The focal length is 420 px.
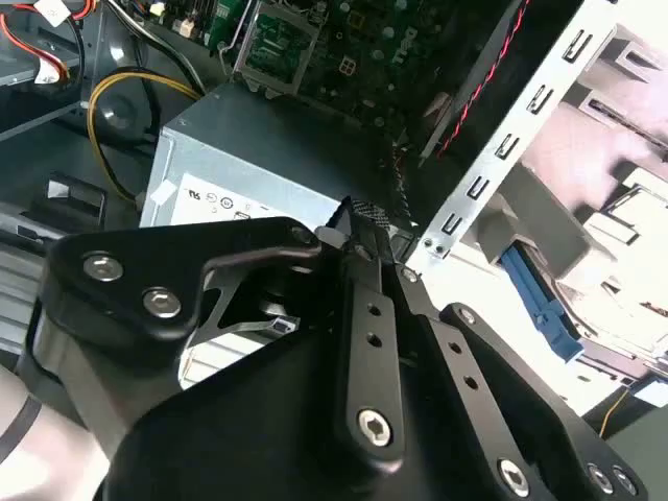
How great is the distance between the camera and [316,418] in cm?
6.9

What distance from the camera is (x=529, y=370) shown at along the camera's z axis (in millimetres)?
102

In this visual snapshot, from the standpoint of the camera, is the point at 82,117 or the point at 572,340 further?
the point at 82,117

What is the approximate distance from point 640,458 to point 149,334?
221.3cm

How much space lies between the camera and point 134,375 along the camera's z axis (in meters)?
0.07

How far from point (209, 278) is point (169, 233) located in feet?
0.04

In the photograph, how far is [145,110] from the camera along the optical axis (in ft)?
1.12

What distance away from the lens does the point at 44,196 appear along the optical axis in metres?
0.22

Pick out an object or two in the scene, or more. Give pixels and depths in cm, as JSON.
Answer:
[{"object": "blue strip", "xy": [538, 304], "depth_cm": 30.0}]

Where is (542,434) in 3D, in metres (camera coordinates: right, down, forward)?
(0.045, 0.040, 0.089)

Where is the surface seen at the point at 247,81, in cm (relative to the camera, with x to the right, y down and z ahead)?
(-5.9, -11.7, 29.1)

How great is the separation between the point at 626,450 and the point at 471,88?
215.1cm

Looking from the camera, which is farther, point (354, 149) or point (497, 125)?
point (354, 149)

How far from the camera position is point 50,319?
2.76 inches

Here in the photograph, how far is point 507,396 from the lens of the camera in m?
0.10

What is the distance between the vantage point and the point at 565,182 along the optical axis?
14.20 inches

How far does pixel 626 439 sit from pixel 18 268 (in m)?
2.22

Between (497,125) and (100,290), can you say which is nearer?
(100,290)
